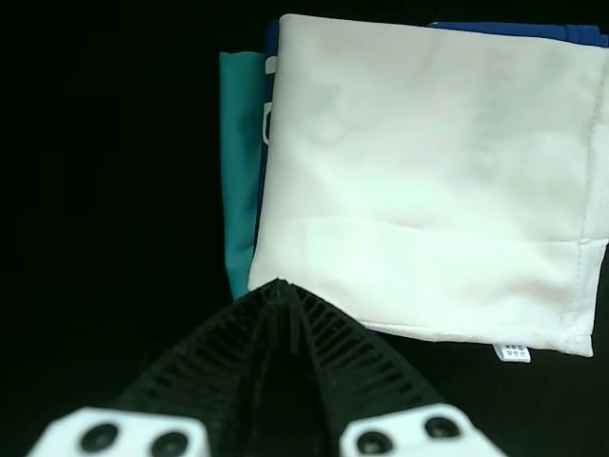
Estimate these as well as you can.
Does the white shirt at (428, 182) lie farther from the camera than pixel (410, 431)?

yep

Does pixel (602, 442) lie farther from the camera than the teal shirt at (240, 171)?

yep

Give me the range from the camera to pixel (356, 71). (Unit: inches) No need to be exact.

~9 in

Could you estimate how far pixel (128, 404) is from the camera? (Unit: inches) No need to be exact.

~3 in

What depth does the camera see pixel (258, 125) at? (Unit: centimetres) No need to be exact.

~24 cm

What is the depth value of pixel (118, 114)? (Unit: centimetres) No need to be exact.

~26 cm

